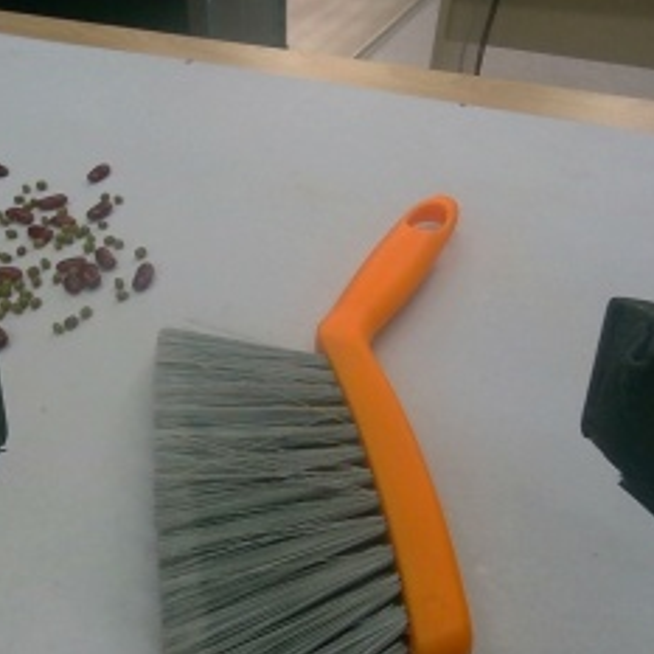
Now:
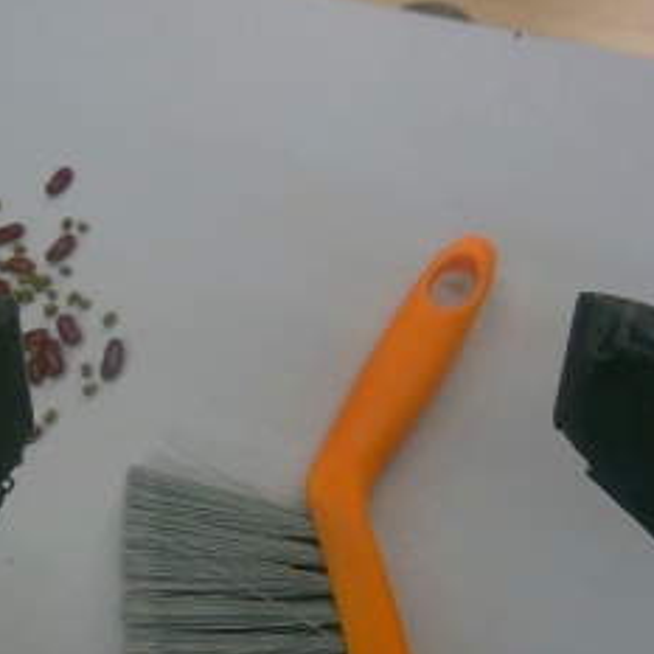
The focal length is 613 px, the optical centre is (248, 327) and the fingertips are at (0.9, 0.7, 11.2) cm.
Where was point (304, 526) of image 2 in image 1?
[319, 360]
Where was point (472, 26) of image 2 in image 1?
[429, 99]
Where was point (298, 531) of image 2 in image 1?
[314, 363]
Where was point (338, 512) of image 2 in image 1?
[348, 350]
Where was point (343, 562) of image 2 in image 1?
[356, 375]
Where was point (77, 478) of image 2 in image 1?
[109, 353]
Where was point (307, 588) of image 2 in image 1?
[324, 397]
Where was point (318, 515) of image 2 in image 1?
[330, 353]
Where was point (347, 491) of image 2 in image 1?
[355, 338]
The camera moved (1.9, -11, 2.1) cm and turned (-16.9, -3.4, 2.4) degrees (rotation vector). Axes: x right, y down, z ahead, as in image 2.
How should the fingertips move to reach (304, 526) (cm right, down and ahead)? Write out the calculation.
In image 1: (319, 360)
Lens distortion: small
Corrected for the turn = (319, 360) rotated by (16.9, 3.4, -2.4) degrees = (357, 172)
Disparity in y = 172 - 526 = -354 px
Pixels from centre = 172 - 327 = -155 px
Depth = (focal length · move down - pixels from centre · move ahead) / disparity = (613 · (-11) - (-155) · 2.1) / (-354) = (-6743 - (-325.5)) / (-354) = -6417.5 / (-354) = 18.1 cm
Right of the camera = (x - centre x) · depth / focal length = (304 - 248) · 18.1 / 613 = 1.7 cm
Down from the camera = (y - centre y) · depth / focal length = (526 - 327) · 18.1 / 613 = 5.9 cm
From the fingertips = (right, down, depth) - fingertips = (1.7, 5.9, 18.1) - (0.9, 0.7, 11.2) = (0.8, 5.2, 6.9) cm
If I closed now, would that point be between the fingertips? no
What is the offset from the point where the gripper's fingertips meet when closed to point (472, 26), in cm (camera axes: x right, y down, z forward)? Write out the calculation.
In image 1: (429, 99)
Lens distortion: small
Corrected for the turn = (429, 99) rotated by (16.9, 3.4, -2.4) degrees = (491, -159)
Disparity in y = -159 - 26 = -185 px
Pixels from centre = -159 - 327 = -486 px
Depth = (focal length · move down - pixels from centre · move ahead) / disparity = (613 · (-11) - (-486) · 2.1) / (-185) = (-6743 - (-1020.6)) / (-185) = -5722.4 / (-185) = 30.9 cm
Right of the camera ≈ 11.4 cm
Down from the camera ≈ -15.3 cm
From the fingertips = (right, down, depth) - fingertips = (11.4, -15.3, 30.9) - (0.9, 0.7, 11.2) = (10.5, -16.0, 19.7) cm
If I closed now, would that point be between the fingertips? no
